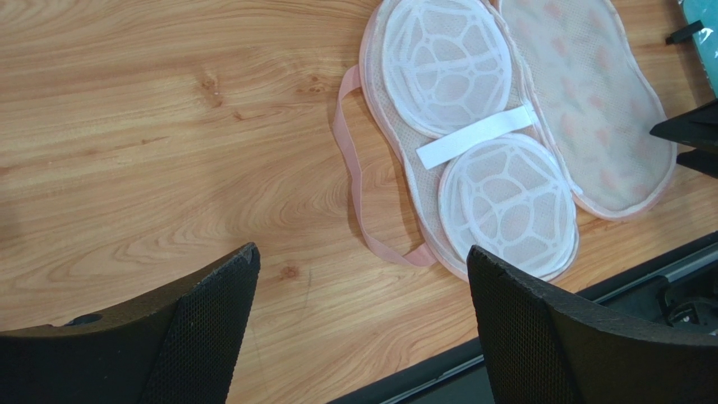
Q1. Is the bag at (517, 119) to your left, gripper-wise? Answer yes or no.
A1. no

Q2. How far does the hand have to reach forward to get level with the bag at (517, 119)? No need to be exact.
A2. about 23 cm

